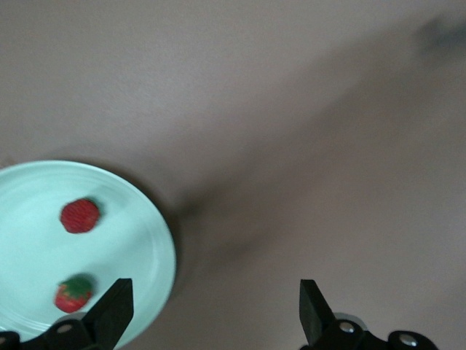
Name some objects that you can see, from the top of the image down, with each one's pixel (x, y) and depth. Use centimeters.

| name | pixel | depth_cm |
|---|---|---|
| red strawberry | [81, 215] | 24.9 |
| turquoise plate | [132, 239] | 28.5 |
| red strawberry | [73, 294] | 25.9 |

